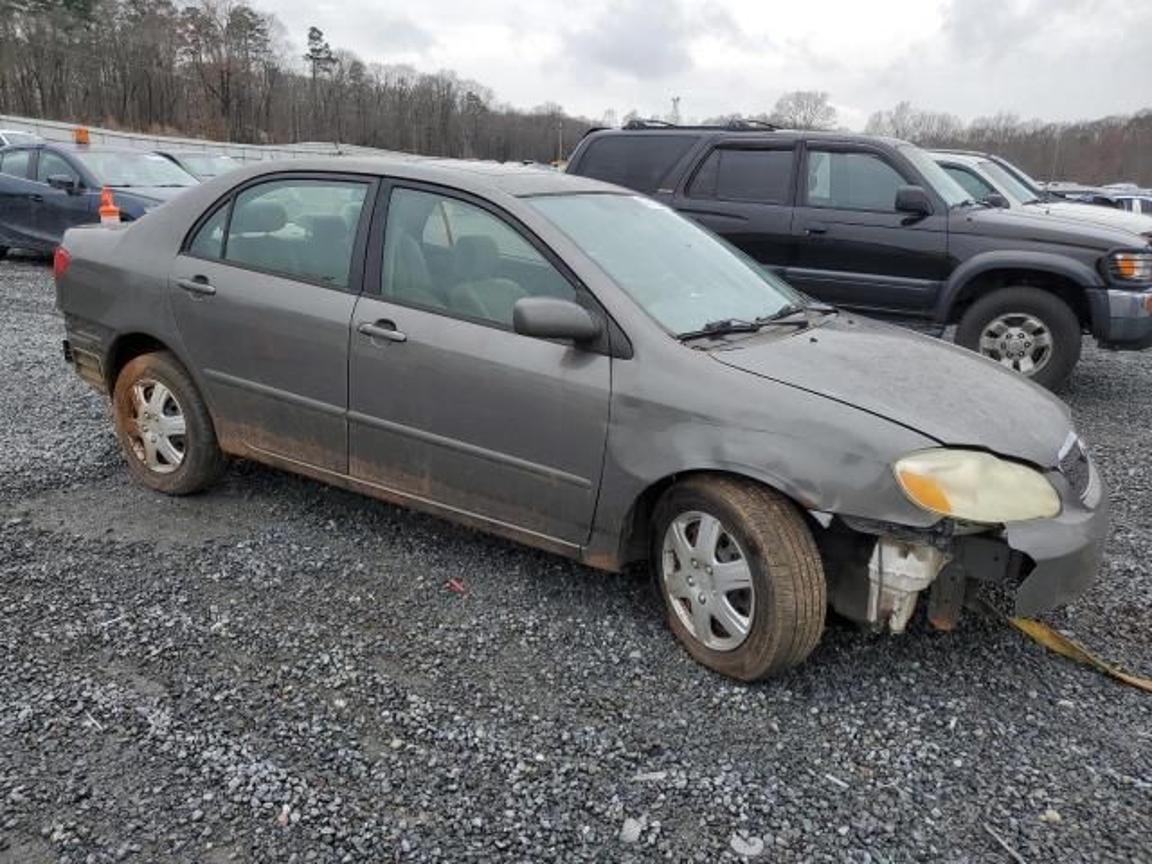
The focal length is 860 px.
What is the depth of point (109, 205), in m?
9.09
